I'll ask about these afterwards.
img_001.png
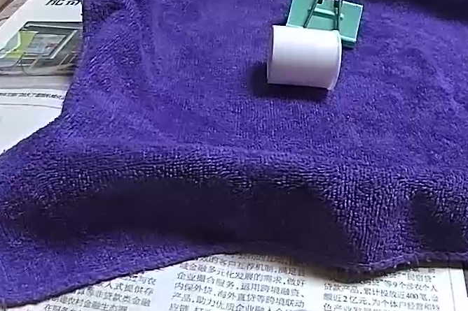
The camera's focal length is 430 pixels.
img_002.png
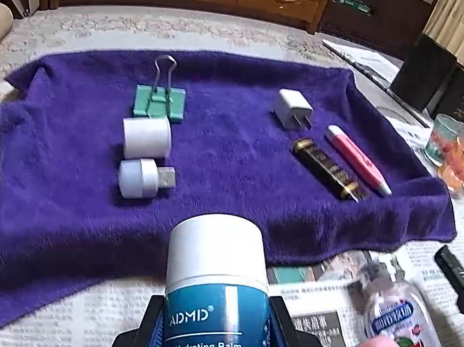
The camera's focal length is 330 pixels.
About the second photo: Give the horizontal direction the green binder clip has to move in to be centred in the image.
Right.
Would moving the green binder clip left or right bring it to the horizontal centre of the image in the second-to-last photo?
Left.
